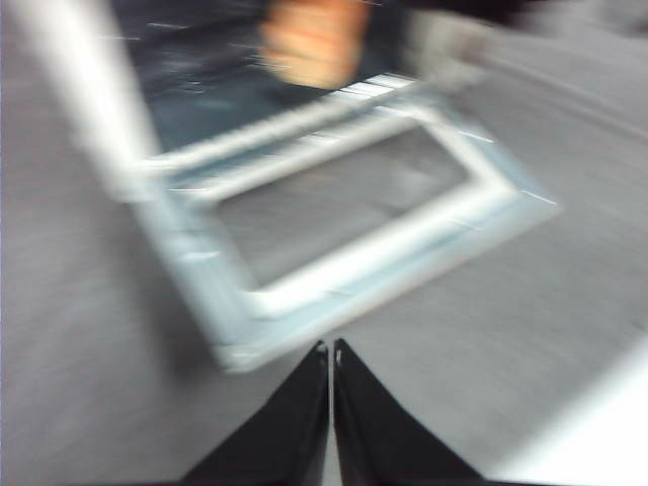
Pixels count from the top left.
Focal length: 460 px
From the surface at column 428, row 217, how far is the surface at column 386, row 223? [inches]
1.6
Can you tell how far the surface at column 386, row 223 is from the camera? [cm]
39.8
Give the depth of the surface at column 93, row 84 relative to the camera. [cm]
25.8
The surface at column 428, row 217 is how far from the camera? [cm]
40.6
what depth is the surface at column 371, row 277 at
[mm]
322
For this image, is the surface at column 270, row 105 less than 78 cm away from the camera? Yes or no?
yes
